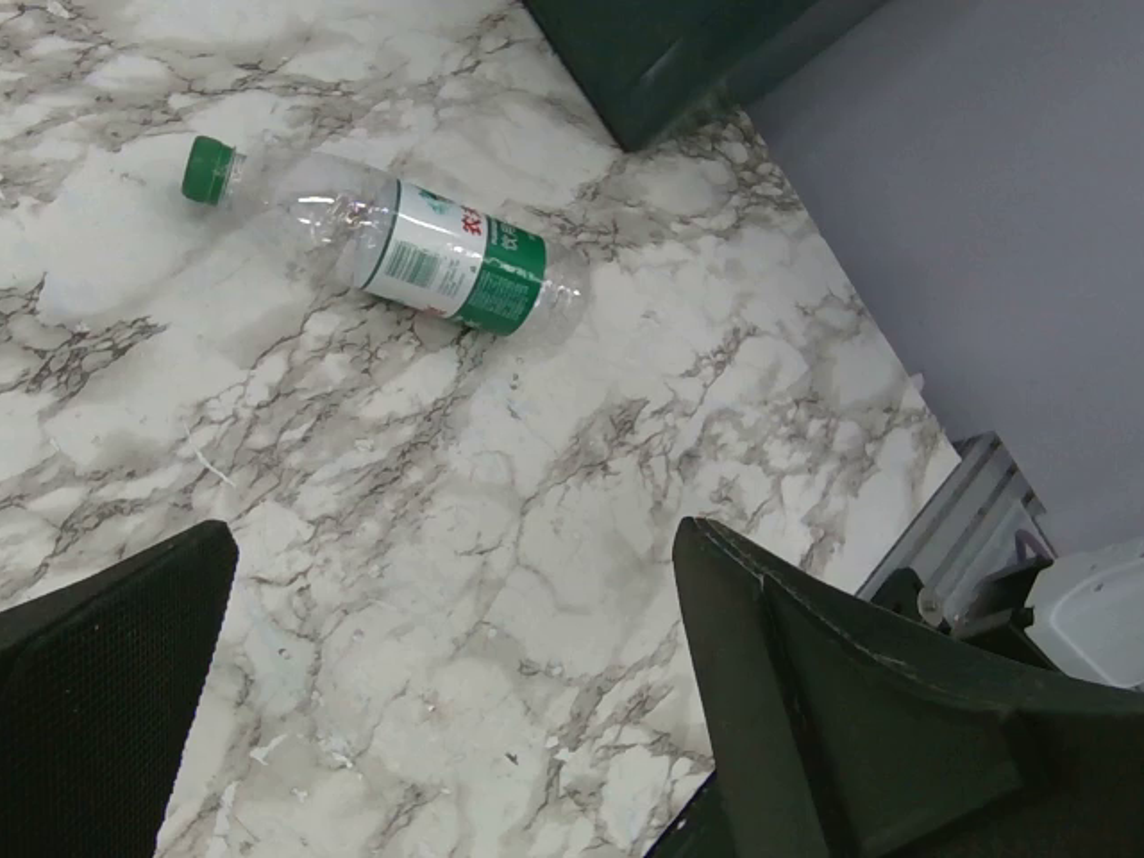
<question>Sweeping the bottle located at (385, 240) farther from the green cap located at (211, 156): fingers go on which side of the bottle located at (385, 240), right or left, in the camera view?
Options: left | right</question>
<answer>left</answer>
<question>To widen the gap between the bottle located at (385, 240) and the green cap located at (211, 156) by nudging only the green cap located at (211, 156), which side of the green cap located at (211, 156) do you touch, right or left, in the camera's view?
Options: right | left</question>
<answer>right</answer>
